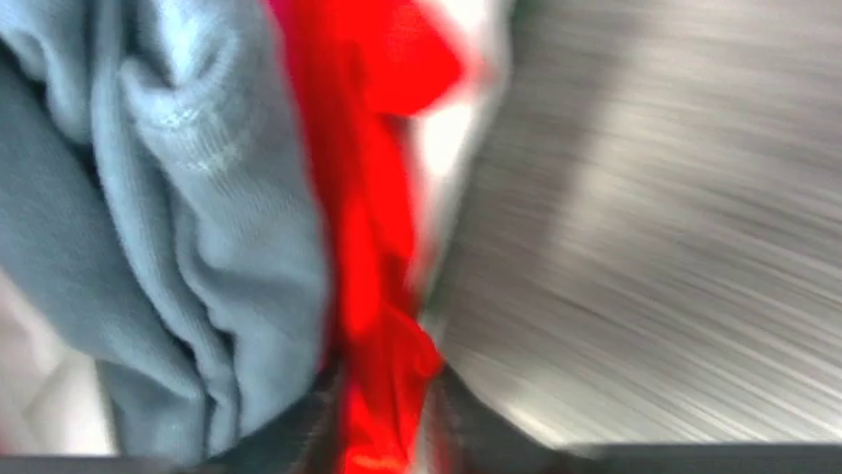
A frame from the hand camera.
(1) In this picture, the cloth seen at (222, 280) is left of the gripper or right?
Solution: left
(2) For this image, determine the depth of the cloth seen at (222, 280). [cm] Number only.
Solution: 9.5
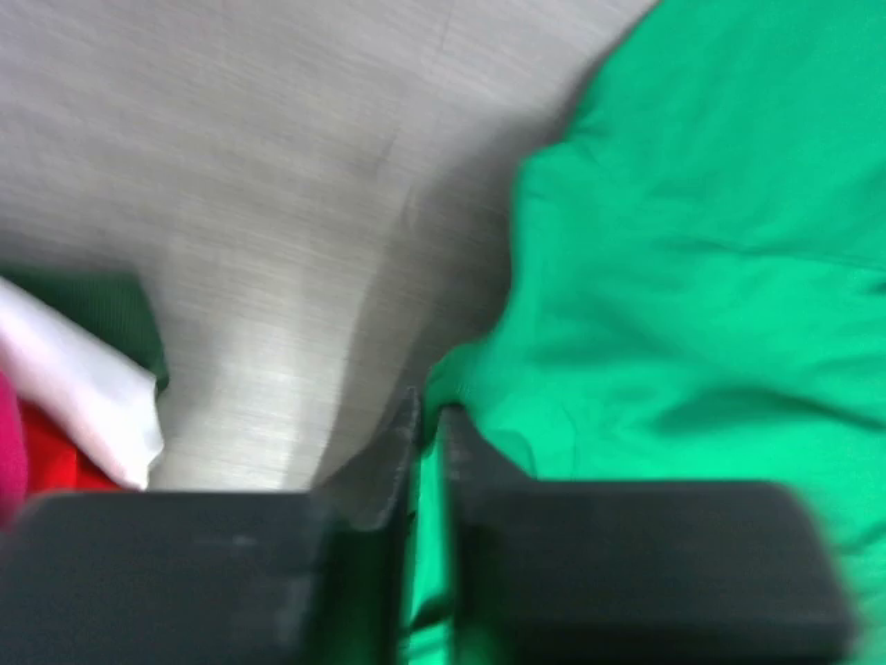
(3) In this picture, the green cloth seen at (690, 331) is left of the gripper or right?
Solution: right
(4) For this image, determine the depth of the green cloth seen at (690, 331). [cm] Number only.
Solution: 21.6
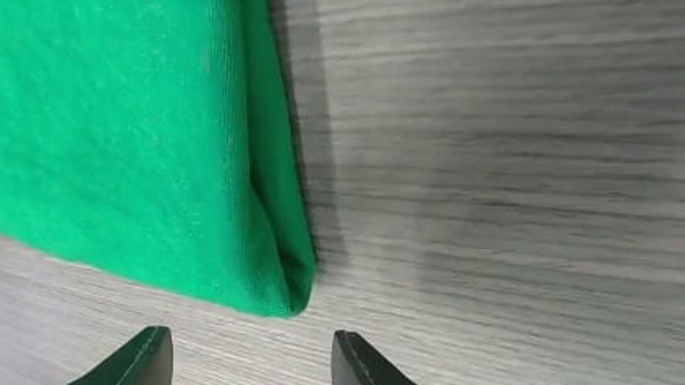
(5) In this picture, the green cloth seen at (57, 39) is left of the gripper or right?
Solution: left
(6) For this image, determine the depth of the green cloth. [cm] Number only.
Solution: 16.9
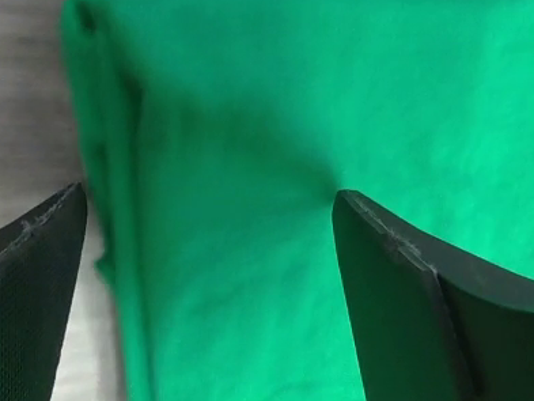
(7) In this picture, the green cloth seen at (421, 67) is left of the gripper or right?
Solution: right
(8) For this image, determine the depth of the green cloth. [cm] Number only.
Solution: 16.1
